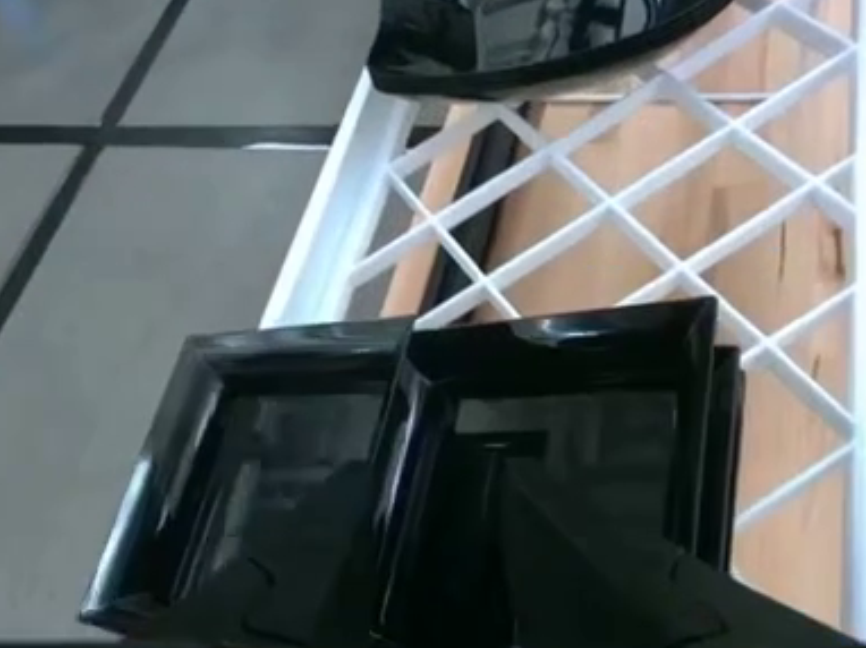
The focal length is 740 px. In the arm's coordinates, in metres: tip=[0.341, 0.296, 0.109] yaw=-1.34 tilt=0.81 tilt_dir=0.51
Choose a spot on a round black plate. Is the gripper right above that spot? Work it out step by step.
Round black plate: at (554, 12)
Spot straight below the gripper: (452, 512)
Error right in the image ≈ 0.028 m
Error up in the image ≈ 0.125 m
Image right, in the arm's axes = (cos(yaw), sin(yaw)) = (cos(-1.34), sin(-1.34)) = (0.229, -0.973)
Image up, in the arm's axes = (-sin(yaw), cos(yaw)) = (0.973, 0.229)
Move = error right · image right + error up · image up = 0.028 · (0.229, -0.973) + 0.125 · (0.973, 0.229) = (0.128, 0.001) m
New position = tip + move = (0.341, 0.296) + (0.128, 0.001) = (0.469, 0.297) m
Distance to move = √(0.128² + 0.001²) = 0.128 m
Lined up (within 0.02 m)? 0.128 ≥ 0.02, so no
